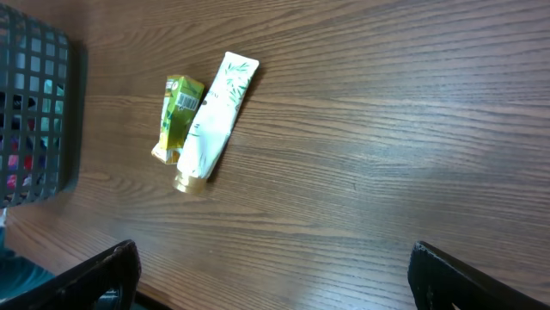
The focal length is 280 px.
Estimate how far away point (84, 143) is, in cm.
60.6
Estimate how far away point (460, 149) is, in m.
0.29
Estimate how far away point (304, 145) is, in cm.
37.2
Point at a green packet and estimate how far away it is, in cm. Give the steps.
Position in the image: (184, 89)
Opposite edges: (163, 161), (187, 76)
Size in the image = √((187 − 163)² + (161 − 76)²) = 88 px
True size ≈ 13.0 cm
Distance = focal length × true size / size in the image = 280 × 13.0 / 88 = 41.4 cm
